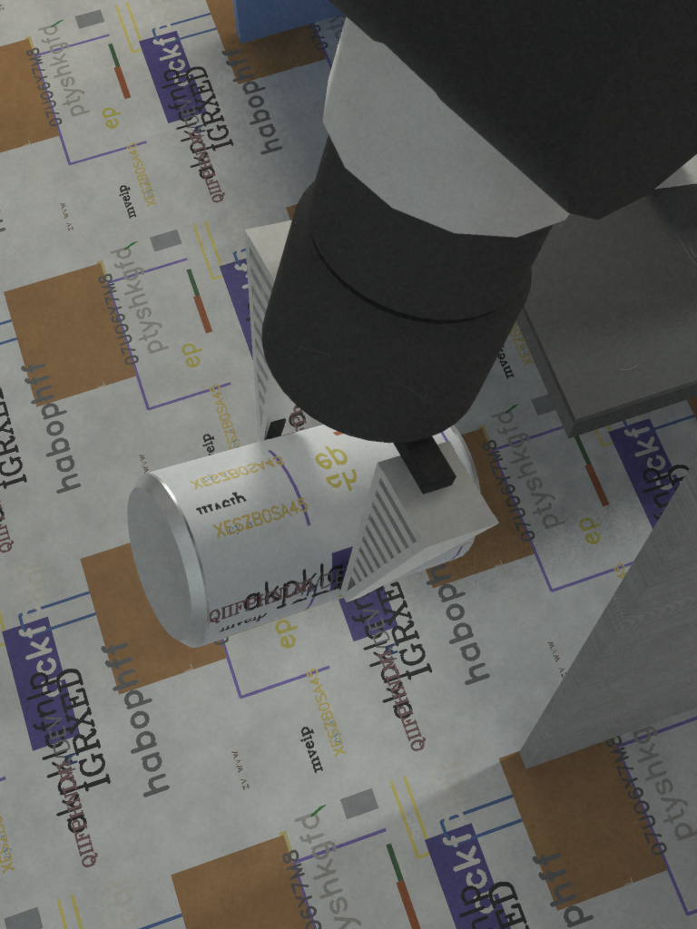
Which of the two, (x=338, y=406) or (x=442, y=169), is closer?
(x=442, y=169)

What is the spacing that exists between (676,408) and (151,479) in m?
1.267

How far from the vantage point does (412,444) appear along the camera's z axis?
425 mm

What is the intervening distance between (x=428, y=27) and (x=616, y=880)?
4.301 feet

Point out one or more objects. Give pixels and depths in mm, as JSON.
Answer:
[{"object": "can", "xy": [258, 530], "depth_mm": 476}]

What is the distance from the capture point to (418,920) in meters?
1.440

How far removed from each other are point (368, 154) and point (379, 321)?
55 millimetres

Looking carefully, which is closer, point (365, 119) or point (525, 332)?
point (365, 119)

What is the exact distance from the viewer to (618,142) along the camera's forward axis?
29.0 cm

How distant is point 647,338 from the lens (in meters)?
0.966

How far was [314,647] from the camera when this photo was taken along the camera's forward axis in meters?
1.552

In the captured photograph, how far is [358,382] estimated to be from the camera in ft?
1.298

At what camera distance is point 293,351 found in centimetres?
40.5

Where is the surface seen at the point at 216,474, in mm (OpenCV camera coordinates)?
(-47, 3, 485)

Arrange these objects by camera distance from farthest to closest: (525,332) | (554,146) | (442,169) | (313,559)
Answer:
(525,332) → (313,559) → (442,169) → (554,146)

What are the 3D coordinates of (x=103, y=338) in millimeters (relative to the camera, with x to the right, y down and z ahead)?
(-307, -157, 1702)

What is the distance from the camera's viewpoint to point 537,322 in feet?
3.189

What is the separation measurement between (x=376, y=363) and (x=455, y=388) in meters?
0.029
